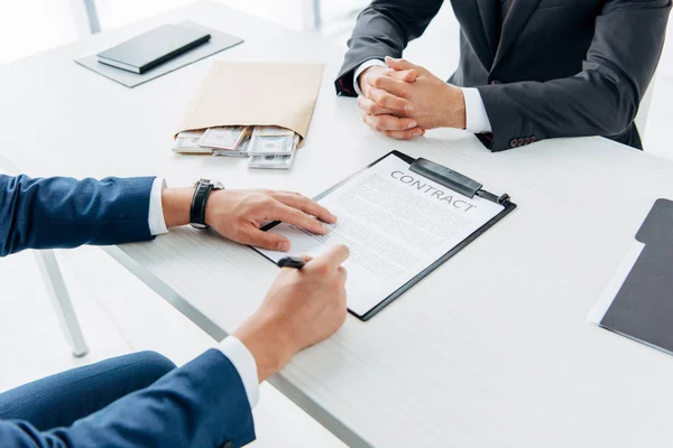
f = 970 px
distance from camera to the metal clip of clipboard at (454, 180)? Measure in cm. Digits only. 137.7
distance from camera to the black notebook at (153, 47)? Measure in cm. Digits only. 176.1
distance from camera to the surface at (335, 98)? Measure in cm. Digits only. 161.4
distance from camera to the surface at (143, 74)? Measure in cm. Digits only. 169.8
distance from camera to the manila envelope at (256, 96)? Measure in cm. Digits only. 156.8
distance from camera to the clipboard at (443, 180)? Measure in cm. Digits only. 138.4
